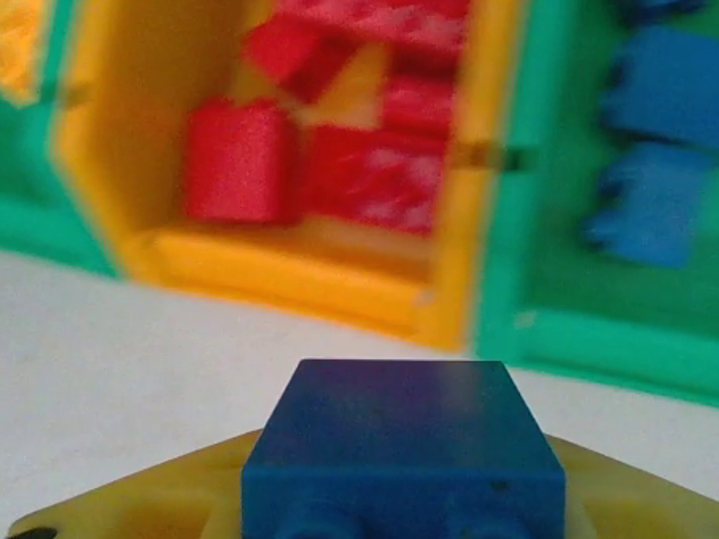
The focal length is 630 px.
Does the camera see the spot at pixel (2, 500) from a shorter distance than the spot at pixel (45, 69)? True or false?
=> False
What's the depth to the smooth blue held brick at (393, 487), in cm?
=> 6.1 cm
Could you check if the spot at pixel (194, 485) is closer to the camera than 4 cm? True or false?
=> False
